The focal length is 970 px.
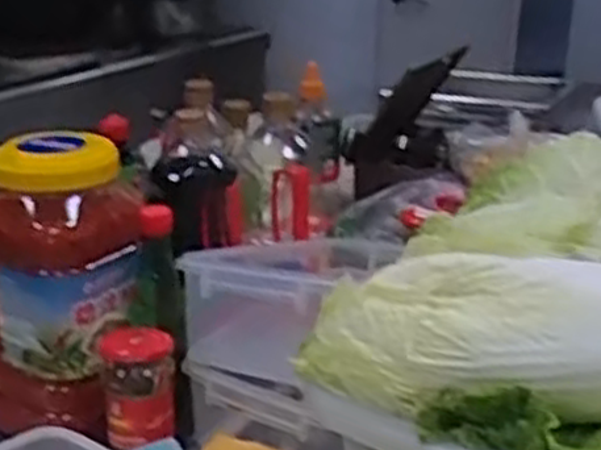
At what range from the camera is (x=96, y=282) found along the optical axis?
0.868 m

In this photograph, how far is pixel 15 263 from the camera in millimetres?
852

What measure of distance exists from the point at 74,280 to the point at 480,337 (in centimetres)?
39.1

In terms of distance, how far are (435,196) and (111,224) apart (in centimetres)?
51.4

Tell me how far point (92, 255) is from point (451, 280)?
1.173ft

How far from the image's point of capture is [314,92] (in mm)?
1235

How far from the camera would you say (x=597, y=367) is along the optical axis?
59.0cm

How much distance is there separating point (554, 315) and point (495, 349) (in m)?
0.041

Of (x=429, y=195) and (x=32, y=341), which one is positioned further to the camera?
(x=429, y=195)

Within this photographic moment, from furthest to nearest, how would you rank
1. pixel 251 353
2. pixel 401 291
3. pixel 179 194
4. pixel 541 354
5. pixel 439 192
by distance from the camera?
pixel 439 192 → pixel 179 194 → pixel 251 353 → pixel 401 291 → pixel 541 354

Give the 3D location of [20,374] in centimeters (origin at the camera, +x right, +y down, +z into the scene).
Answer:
(-26.3, 14.0, 89.1)

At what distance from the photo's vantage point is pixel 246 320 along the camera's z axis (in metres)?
0.833

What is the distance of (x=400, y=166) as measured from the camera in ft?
4.310

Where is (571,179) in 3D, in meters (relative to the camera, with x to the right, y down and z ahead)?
(0.226, -0.038, 0.824)

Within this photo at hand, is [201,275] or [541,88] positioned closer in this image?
[201,275]

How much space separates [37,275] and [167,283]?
0.126 metres

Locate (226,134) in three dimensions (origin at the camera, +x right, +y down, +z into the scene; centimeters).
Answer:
(-9.1, -11.2, 119.2)

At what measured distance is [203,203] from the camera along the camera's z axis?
1.033 m

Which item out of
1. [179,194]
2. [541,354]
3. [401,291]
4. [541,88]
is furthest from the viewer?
[541,88]

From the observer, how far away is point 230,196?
3.305 ft

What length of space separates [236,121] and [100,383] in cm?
46.0

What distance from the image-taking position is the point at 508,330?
60.4 centimetres
